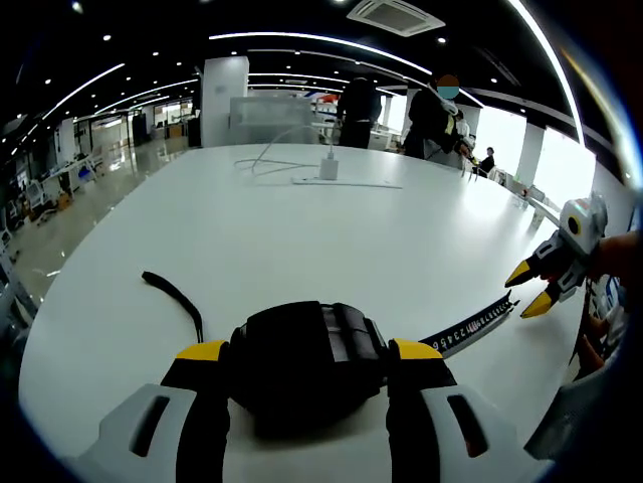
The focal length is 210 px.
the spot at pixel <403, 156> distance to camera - 105.2 cm
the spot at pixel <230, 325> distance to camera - 16.7 cm
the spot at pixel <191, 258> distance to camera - 23.1 cm
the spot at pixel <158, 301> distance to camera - 17.0 cm
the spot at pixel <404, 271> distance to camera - 25.0 cm
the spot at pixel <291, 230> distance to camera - 30.0 cm
